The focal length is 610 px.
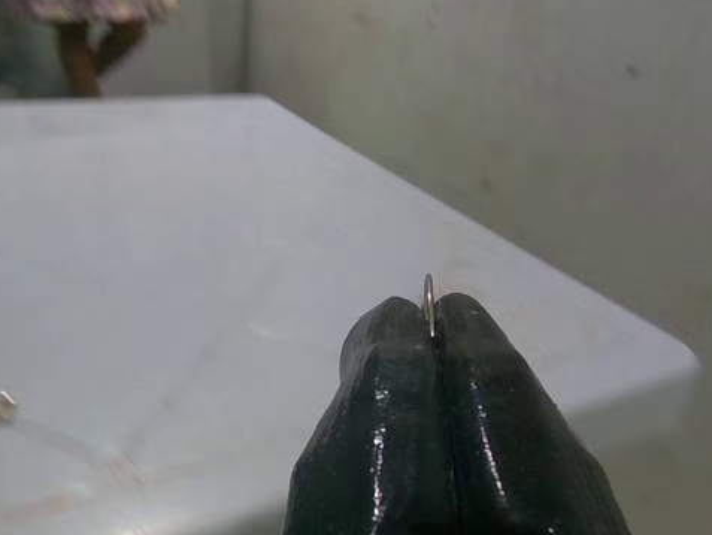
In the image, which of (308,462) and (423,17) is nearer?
(308,462)

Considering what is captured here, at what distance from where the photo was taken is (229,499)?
20.3cm

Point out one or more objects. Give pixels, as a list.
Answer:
- thin metal ring (427, 298)

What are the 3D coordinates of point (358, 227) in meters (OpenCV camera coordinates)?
(0.002, -0.029, 0.435)

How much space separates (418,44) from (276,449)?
0.810 m

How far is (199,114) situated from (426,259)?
1.839ft

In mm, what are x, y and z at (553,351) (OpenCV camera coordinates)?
(108, 46, 327)

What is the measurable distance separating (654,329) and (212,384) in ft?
0.855

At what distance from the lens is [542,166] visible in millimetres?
783

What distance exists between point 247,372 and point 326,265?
0.119 meters

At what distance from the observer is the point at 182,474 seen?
0.214 meters

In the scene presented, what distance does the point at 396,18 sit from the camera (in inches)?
37.61

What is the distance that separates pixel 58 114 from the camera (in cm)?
86.8

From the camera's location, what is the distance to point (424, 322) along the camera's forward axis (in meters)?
0.091

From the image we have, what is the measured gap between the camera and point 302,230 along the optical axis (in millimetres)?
426

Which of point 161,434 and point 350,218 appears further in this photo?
point 350,218

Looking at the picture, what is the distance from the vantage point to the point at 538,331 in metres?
0.341

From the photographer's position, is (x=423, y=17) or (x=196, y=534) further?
(x=423, y=17)
